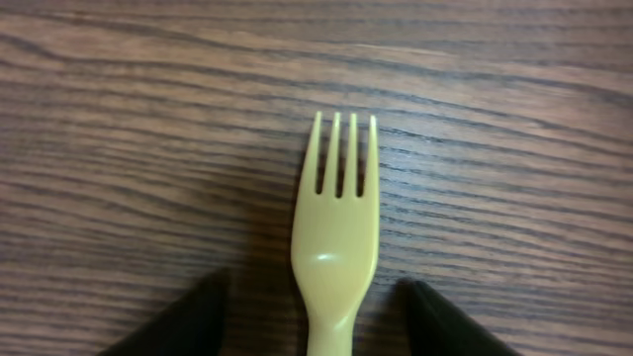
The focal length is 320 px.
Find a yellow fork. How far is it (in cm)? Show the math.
Position in the image: (334, 228)
Endpoints: (293, 232), (378, 237)
Size in pixels = sqrt((378 - 293)^2 + (237 - 232)^2) = 85 px
Physical size ≈ 2.5 cm
Depth = focal length * physical size / size in pixels = 320 * 2.5 / 85 = 9.4 cm
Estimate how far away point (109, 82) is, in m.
0.104
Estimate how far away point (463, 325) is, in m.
0.066
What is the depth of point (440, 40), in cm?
10.6
